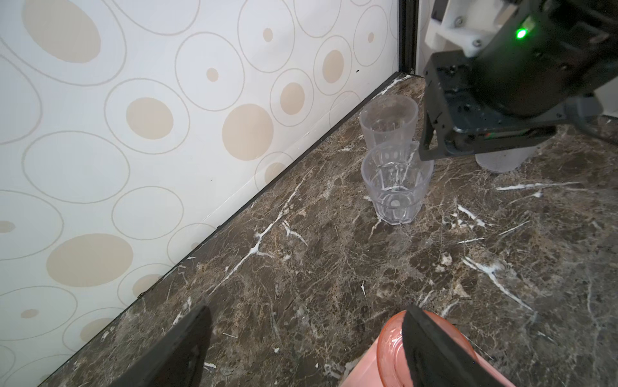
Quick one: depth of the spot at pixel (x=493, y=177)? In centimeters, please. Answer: 31.2 cm
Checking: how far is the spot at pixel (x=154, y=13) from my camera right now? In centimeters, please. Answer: 27.4 cm
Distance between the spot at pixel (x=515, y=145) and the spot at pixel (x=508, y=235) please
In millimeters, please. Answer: 158 mm
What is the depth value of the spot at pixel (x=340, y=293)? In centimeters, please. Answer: 29.6 cm
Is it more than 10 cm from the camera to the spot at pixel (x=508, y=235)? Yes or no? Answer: yes
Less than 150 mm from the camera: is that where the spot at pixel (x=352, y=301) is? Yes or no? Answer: no
